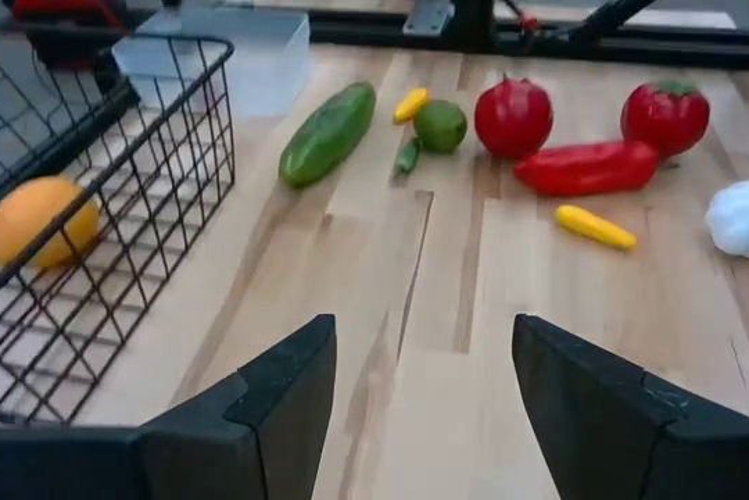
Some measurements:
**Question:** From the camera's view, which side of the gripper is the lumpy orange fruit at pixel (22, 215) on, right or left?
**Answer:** left

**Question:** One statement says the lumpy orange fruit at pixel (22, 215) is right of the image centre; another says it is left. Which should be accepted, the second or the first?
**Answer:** the second

